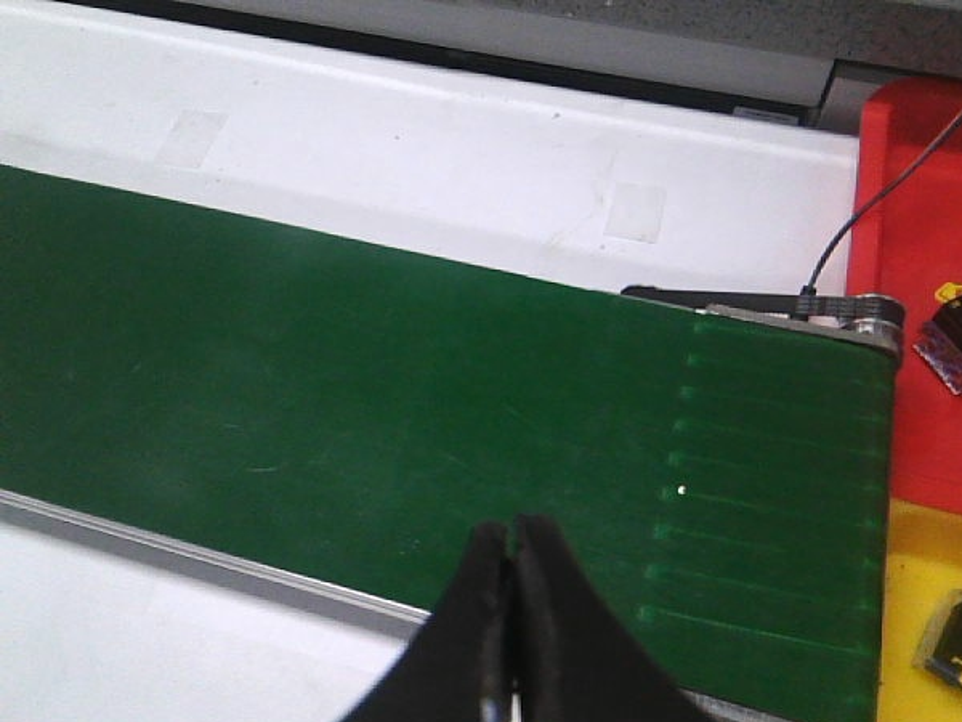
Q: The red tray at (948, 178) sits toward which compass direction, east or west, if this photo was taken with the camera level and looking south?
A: west
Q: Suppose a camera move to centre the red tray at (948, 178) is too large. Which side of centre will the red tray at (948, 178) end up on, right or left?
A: left
